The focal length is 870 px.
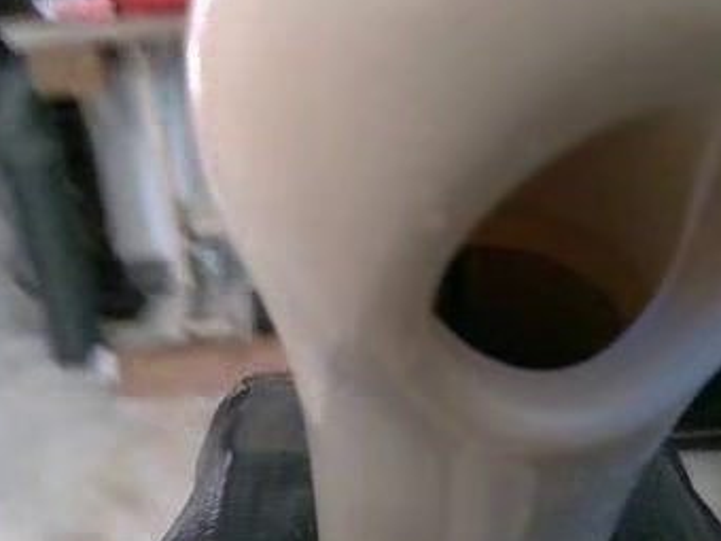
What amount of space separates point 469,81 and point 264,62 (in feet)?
0.04

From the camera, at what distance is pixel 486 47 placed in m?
0.05

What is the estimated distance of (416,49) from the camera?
49mm

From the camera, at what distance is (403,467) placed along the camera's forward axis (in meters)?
0.05

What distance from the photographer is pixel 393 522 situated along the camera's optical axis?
0.06 m

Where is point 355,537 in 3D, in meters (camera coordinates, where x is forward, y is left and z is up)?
(0.057, 0.000, -0.018)

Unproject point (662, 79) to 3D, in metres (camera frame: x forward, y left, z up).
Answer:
(0.049, -0.017, 0.010)

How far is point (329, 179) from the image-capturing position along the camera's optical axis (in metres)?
0.05

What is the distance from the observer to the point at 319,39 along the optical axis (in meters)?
0.05

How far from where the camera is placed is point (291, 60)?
0.05 m

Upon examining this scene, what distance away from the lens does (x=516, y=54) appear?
0.05 m

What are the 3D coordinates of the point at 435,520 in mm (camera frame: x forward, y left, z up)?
(54, -5, -16)

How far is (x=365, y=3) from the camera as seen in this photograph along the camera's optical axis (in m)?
0.05
